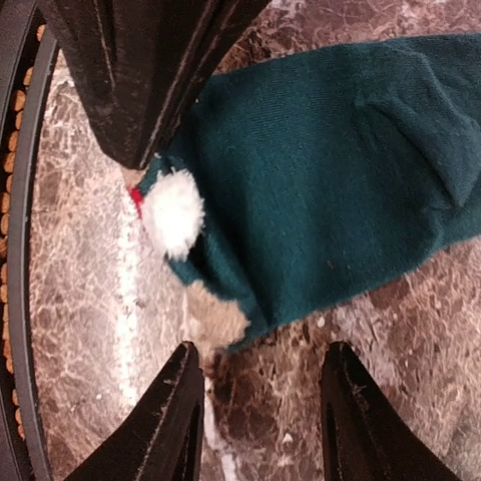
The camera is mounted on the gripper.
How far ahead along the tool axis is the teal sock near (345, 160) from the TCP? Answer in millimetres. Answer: ~55 millimetres
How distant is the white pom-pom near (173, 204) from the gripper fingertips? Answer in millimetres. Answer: ~44 millimetres
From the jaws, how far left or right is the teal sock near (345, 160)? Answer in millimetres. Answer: 26 millimetres right
